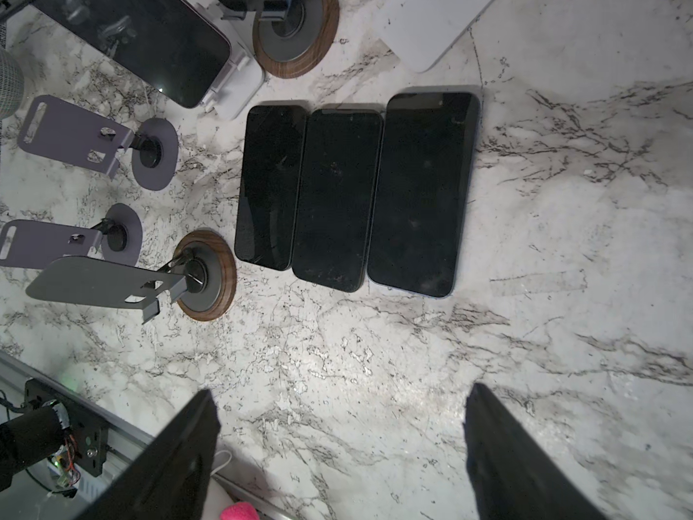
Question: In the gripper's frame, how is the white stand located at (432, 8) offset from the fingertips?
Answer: right 8.4 cm, up 11.3 cm, forward 23.5 cm

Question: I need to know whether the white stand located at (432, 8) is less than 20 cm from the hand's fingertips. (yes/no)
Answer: no

